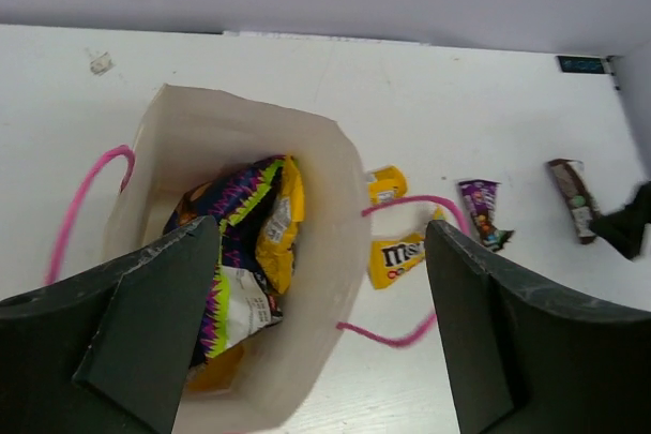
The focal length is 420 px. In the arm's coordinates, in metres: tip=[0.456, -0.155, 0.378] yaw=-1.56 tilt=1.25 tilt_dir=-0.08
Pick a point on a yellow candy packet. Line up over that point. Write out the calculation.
Yellow candy packet: pixel (393, 256)
Where the gripper would land: (253, 288)
Offset right in the picture: about 0.176 m
Offset up in the picture: about 0.056 m
Picture right, in the arm's axes = (cos(yaw), sin(yaw)) = (cos(-1.56), sin(-1.56)) = (0.011, -1.000)
Picture up, in the arm's axes = (-sin(yaw), cos(yaw)) = (1.000, 0.011)
Move = offset right * picture right + offset up * picture up = 0.176 * (0.011, -1.000) + 0.056 * (1.000, 0.011) = (0.058, -0.175) m
New position = tip + move = (0.456, -0.155) + (0.058, -0.175) = (0.514, -0.330) m
Length of the move = sqrt(0.058^2 + (-0.175)^2) = 0.184 m
Lined up before the move (within 0.02 m)? 0.184 >= 0.02, so no
